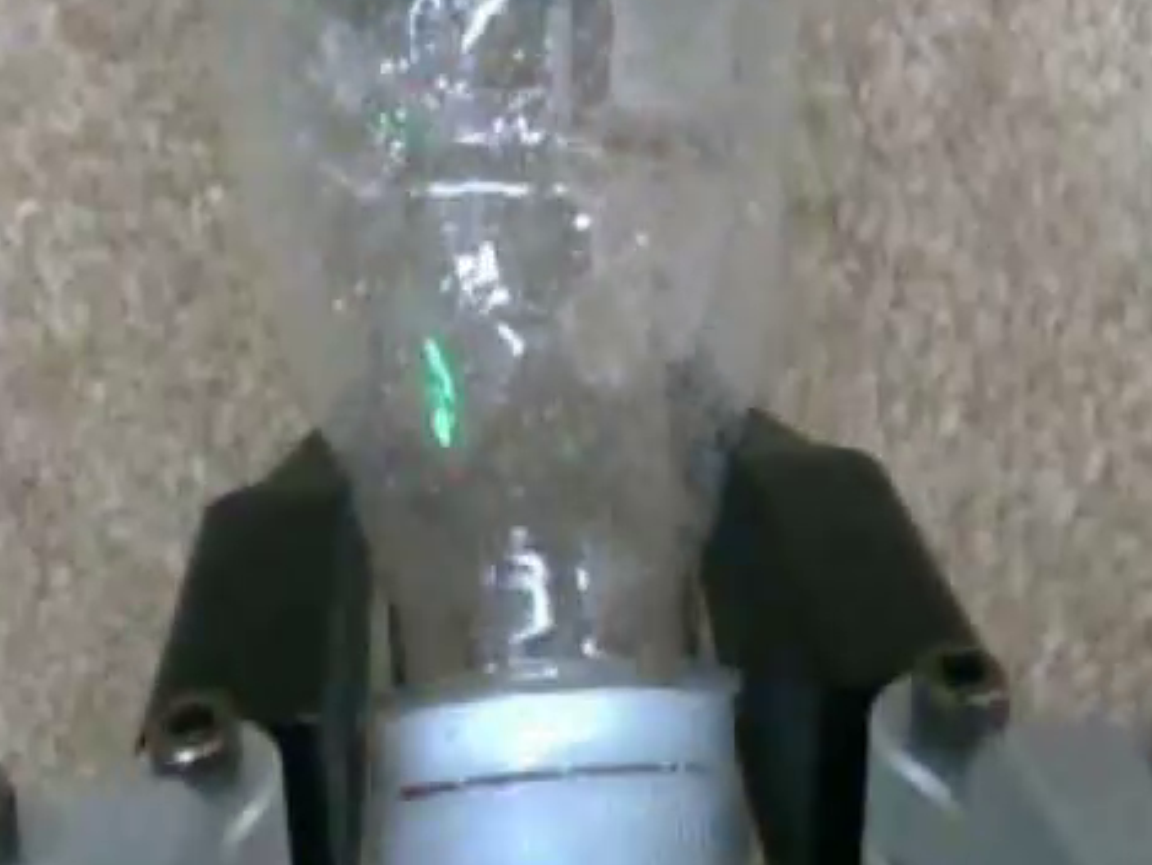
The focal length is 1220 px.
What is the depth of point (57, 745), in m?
0.13
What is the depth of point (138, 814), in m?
0.08
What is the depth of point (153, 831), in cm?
7.6
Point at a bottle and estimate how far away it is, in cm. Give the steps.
Pixel: (499, 1)
Endpoints: (259, 251), (779, 229)
Size in the image = √((779 - 259)² + (251 - 229)²) = 520 px
Actual size ≈ 4.9 cm
Depth = focal length × actual size / size in the image = 1220 × 4.9 / 520 = 11.5 cm
